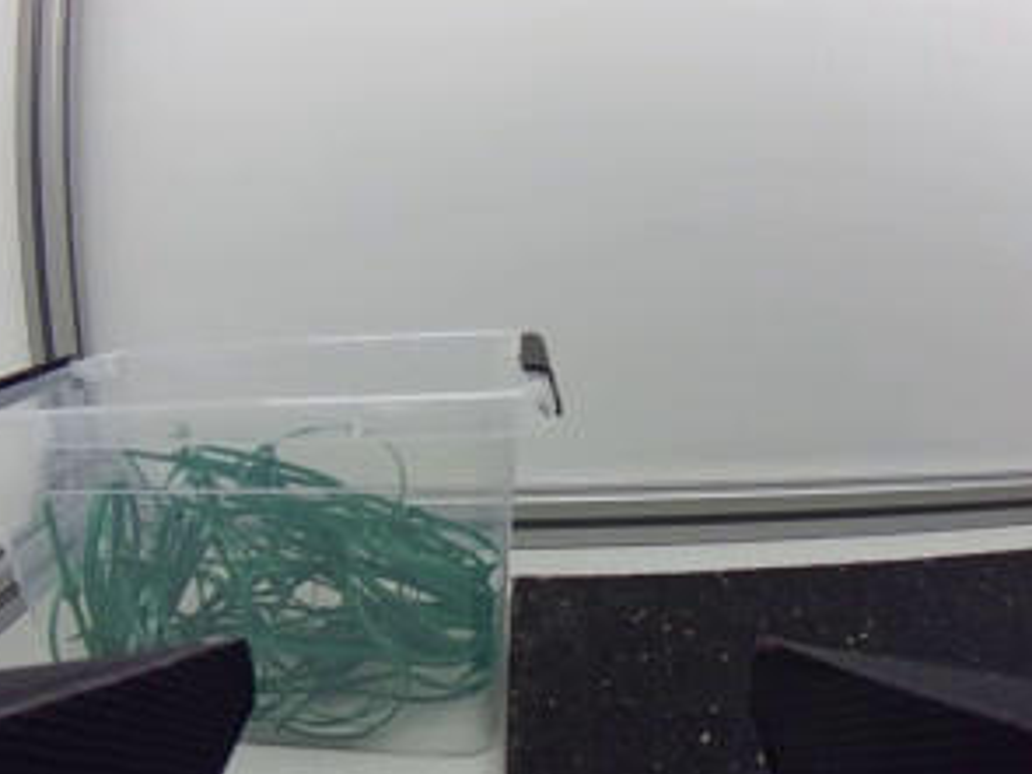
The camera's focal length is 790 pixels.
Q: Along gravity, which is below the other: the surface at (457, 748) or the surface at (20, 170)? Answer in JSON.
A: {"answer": "surface at (457, 748)"}
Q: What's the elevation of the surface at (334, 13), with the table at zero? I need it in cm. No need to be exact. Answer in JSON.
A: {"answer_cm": 42}
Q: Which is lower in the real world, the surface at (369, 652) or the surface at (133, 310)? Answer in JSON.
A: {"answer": "surface at (369, 652)"}
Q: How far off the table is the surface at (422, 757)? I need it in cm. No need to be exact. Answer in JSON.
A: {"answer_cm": 0}
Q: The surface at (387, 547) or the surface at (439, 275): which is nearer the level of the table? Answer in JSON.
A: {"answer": "surface at (387, 547)"}
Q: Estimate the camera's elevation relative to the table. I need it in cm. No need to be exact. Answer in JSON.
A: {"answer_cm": 23}
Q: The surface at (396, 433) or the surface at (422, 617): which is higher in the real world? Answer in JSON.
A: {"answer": "surface at (396, 433)"}
